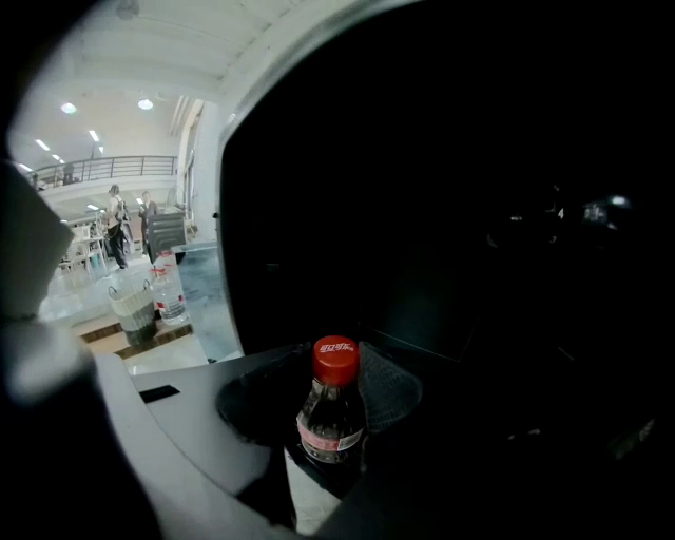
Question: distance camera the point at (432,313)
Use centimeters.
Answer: 30.5 cm.

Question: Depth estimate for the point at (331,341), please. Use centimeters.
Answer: 10.0 cm.

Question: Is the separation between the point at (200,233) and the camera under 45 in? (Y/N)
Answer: N.

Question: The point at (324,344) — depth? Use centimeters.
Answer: 9.8 cm.

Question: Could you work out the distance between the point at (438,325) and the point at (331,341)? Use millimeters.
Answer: 310 mm.

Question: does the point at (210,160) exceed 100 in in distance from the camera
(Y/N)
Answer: N.

